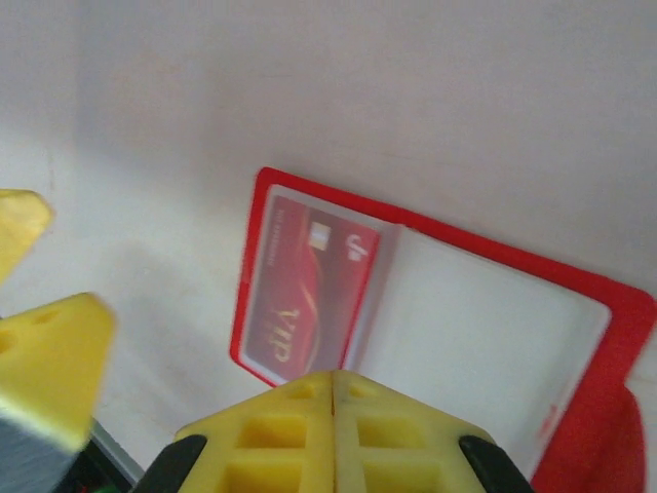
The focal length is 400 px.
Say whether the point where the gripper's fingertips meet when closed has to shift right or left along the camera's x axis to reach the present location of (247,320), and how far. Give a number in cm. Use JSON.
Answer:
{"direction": "left", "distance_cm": 4.1}

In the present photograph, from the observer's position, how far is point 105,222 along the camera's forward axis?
31.0cm

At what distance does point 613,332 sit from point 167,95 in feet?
0.827

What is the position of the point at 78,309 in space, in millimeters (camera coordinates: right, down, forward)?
(-71, 18, 115)

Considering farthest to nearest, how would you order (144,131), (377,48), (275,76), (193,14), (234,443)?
(144,131) > (193,14) > (275,76) > (377,48) > (234,443)

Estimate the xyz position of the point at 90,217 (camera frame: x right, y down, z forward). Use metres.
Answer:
(-0.190, -0.024, 0.323)

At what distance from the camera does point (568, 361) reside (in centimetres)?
12.9

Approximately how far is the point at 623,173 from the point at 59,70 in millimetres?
395

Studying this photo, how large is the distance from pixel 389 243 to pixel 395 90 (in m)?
0.060

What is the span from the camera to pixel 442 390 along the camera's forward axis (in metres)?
0.155

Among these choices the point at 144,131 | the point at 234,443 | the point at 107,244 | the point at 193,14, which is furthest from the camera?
the point at 107,244

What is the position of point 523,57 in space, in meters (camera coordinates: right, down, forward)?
(0.064, -0.062, 0.131)

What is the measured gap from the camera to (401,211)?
160 millimetres

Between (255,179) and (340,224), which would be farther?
(255,179)

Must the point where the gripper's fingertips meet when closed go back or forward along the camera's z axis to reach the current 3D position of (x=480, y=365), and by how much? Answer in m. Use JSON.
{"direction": "forward", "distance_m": 0.051}

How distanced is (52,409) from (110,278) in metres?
0.236

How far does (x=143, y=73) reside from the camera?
0.849 feet

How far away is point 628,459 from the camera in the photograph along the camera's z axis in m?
0.116

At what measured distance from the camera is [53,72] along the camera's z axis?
33.6cm

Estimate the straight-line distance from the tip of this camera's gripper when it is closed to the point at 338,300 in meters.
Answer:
0.078

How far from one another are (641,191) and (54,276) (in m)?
0.440

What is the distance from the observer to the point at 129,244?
0.291 meters

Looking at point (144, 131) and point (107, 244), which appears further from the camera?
point (107, 244)

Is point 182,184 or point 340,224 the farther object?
point 182,184

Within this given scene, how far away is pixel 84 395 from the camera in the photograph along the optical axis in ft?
0.359

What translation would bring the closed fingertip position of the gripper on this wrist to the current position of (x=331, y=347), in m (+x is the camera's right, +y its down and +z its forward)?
(0.001, 0.011, 0.083)

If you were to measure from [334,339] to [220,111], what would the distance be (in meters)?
0.136
